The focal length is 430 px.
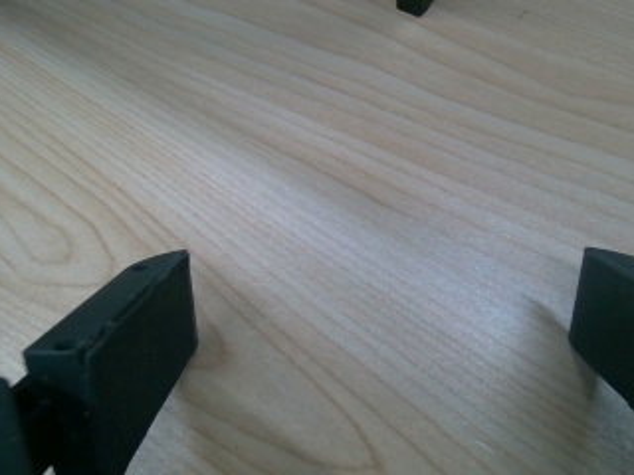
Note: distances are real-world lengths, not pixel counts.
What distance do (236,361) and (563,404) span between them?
7.2 centimetres

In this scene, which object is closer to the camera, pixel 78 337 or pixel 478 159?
pixel 78 337

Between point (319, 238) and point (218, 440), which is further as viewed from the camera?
point (319, 238)

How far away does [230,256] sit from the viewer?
111 mm

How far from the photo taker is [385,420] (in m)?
0.090

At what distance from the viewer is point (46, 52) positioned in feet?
0.497

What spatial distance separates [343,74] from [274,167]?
42 millimetres

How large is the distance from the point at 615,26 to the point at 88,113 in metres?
0.178

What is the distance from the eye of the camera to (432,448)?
8.7 centimetres

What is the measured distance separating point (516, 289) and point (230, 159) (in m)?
0.084

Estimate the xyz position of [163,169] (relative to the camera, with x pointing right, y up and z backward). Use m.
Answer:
(-0.043, 0.019, -0.125)

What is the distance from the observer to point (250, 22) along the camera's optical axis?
154 millimetres

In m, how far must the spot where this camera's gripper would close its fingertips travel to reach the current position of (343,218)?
0.014

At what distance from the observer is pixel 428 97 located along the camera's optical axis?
132 mm

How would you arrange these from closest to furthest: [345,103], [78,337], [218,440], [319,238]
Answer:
[78,337], [218,440], [319,238], [345,103]

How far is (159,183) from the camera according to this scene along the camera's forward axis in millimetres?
123

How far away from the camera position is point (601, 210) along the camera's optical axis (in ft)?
0.360

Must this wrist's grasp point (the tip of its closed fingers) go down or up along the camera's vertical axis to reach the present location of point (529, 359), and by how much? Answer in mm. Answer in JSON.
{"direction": "down", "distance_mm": 21}

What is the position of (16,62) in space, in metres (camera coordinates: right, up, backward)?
(-0.101, 0.059, -0.150)

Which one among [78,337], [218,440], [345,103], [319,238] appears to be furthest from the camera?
[345,103]

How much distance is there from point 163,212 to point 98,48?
0.247ft

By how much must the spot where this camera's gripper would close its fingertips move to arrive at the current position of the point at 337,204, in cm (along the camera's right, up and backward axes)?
(-0.9, 1.5, -0.4)

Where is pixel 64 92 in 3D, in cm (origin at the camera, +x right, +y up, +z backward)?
(-8.1, 4.7, -14.2)

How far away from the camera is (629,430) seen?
0.086 metres

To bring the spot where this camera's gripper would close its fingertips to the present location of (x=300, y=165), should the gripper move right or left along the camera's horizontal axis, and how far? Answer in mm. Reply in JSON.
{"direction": "left", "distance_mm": 20}

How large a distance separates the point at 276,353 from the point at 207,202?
0.150 ft
